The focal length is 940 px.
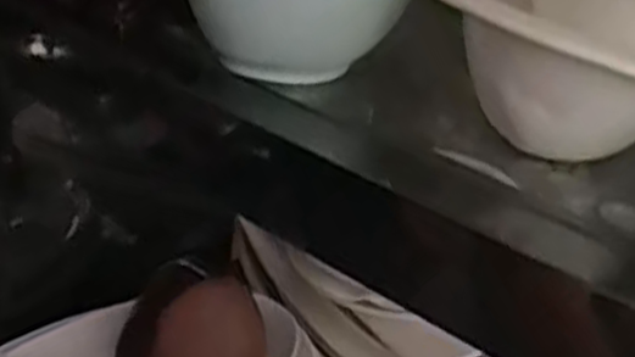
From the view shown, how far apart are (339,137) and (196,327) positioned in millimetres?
252

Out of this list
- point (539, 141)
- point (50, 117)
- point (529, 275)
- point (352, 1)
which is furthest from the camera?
point (50, 117)

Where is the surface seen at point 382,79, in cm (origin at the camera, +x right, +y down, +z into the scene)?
(3.2, -4.9, 47.7)

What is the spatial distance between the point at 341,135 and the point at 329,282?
34.8 centimetres

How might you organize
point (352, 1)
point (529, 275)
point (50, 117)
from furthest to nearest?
point (50, 117) > point (529, 275) > point (352, 1)

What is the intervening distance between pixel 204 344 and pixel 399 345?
0.174 meters

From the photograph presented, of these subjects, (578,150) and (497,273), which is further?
(497,273)

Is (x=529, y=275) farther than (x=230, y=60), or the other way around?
(x=529, y=275)

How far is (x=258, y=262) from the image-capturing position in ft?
2.745

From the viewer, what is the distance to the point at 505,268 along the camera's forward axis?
0.842m

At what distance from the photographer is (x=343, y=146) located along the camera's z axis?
1.576 feet

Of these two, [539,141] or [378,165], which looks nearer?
[539,141]

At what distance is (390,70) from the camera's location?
47.4 cm

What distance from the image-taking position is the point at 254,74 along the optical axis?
0.470m

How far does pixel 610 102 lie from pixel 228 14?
0.172 meters

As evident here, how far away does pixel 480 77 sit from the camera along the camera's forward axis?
417 mm

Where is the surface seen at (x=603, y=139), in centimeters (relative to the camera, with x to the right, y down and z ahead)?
(11.9, -1.6, 40.9)

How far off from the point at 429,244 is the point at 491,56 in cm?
44.8

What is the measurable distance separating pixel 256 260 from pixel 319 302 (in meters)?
0.070

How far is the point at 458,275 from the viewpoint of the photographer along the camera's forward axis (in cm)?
85.1

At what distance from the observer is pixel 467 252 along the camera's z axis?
840 mm

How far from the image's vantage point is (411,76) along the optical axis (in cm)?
46.7

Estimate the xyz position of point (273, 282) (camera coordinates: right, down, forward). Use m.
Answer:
(-0.039, 0.092, 0.833)
